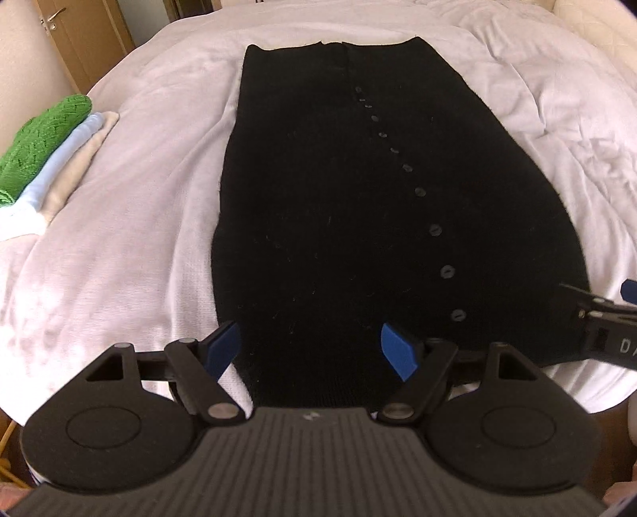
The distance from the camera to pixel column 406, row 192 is 11.1 inches.
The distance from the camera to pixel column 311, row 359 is 8.4 inches.
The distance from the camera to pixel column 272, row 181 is 11.9 inches.
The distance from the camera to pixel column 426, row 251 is 9.7 inches.
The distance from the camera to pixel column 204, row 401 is 2.5 inches.
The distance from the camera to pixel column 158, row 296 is 9.9 inches.
